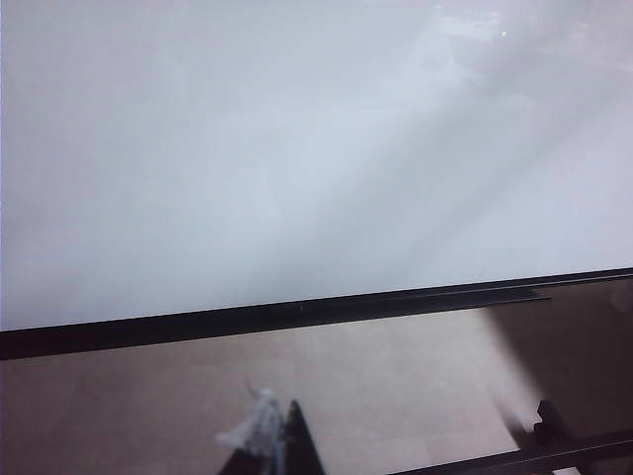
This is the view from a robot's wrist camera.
farther from camera: the spot at pixel x=124, y=448 than the spot at pixel x=461, y=112?
1) No
2) Yes
-> 2
How far is the spot at pixel x=607, y=124 to the spot at pixel x=517, y=122?
1) 0.095 meters
2) 0.053 meters
-> 1
please estimate depth for the spot at pixel x=494, y=203
1) 0.239 meters
2) 0.126 meters
3) 0.455 meters
-> 3
What's farther from the viewpoint: the spot at pixel x=517, y=122 or the spot at pixel x=32, y=445?
1) the spot at pixel x=32, y=445
2) the spot at pixel x=517, y=122
-> 1
